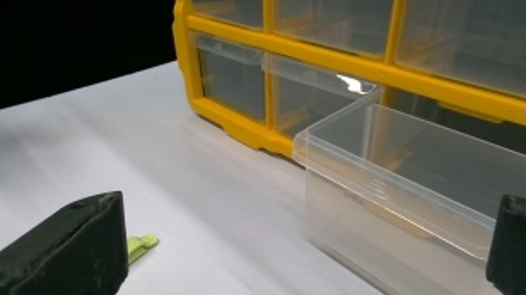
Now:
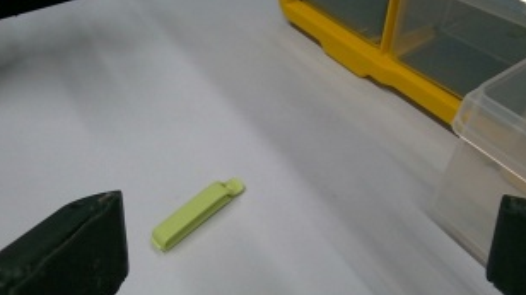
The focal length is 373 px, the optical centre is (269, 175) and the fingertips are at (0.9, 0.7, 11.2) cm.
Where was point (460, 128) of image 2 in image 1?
[303, 161]
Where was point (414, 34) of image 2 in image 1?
[292, 114]
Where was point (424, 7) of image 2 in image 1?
[297, 95]
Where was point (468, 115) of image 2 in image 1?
[304, 150]
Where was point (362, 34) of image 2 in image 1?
[255, 118]
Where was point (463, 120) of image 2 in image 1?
[302, 154]
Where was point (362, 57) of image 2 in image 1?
[255, 133]
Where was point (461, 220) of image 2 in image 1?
[335, 241]
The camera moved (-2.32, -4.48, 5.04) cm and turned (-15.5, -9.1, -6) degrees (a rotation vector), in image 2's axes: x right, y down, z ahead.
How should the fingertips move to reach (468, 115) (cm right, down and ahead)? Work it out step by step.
Match in image 1: (304, 150)
Lens distortion: small
Corrected for the turn = (304, 150) rotated by (15.5, 9.1, 6) degrees = (378, 49)
Shift in x = 378 - 468 = -90 px
Pixels from centre = 378 - 269 = 109 px
Depth = (focal length * move right - pixels from centre * move ahead) / shift = (373 * (-2.32) - 109 * 5.04) / (-90) = (-865.36 - 549.36) / (-90) = -1414.72 / (-90) = 15.7 cm
Right of the camera = (x - centre x) * depth / focal length = (468 - 269) * 15.7 / 373 = 8.4 cm
Down from the camera = (y - centre y) * depth / focal length = (115 - 175) * 15.7 / 373 = -2.5 cm
From the fingertips = (right, down, depth) - fingertips = (8.4, -2.5, 15.7) - (0.9, 0.7, 11.2) = (7.5, -3.2, 4.5) cm
Is that point where the fingertips would close? no
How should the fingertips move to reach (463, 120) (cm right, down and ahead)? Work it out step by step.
Match in image 1: (302, 154)
Lens distortion: small
Corrected for the turn = (302, 154) rotated by (15.5, 9.1, 6) degrees = (375, 54)
Shift in x = 375 - 463 = -88 px
Pixels from centre = 375 - 269 = 106 px
Depth = (focal length * move right - pixels from centre * move ahead) / shift = (373 * (-2.32) - 106 * 5.04) / (-88) = (-865.36 - 534.24) / (-88) = -1399.6 / (-88) = 15.9 cm
Right of the camera = (x - centre x) * depth / focal length = (463 - 269) * 15.9 / 373 = 8.3 cm
Down from the camera = (y - centre y) * depth / focal length = (120 - 175) * 15.9 / 373 = -2.3 cm
From the fingertips = (right, down, depth) - fingertips = (8.3, -2.3, 15.9) - (0.9, 0.7, 11.2) = (7.4, -3.0, 4.7) cm
Is that point where the fingertips would close? no
